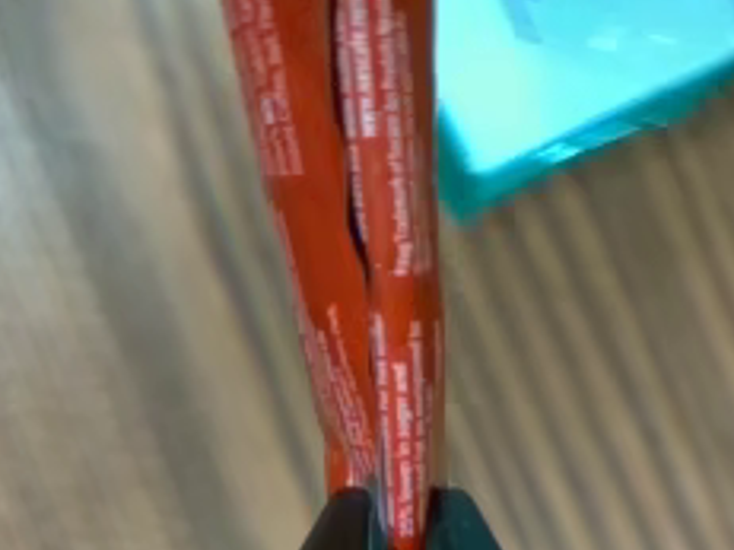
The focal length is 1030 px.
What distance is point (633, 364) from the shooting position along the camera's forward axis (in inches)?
8.36

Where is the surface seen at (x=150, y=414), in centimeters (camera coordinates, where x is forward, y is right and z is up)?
(22.0, -4.5, -2.8)

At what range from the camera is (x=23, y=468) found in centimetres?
22.2

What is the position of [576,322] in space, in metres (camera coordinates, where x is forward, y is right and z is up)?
(0.213, 0.043, -0.009)

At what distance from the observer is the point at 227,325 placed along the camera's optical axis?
218 millimetres

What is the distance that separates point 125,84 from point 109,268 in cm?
3.9

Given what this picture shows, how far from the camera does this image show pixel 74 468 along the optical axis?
0.221 m

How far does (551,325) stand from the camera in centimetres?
21.3

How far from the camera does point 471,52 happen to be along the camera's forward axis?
0.203 m

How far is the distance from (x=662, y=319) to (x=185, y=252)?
100 mm

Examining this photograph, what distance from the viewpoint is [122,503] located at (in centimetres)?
22.1

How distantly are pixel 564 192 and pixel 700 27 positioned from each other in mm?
43

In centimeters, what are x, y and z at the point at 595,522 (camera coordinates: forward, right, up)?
(21.4, 4.7, -5.0)

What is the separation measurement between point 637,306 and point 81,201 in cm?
11.8

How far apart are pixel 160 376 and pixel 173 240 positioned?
0.093ft

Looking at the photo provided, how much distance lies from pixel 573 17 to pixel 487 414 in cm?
8.2

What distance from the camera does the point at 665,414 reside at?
0.696ft

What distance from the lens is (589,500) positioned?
0.214m
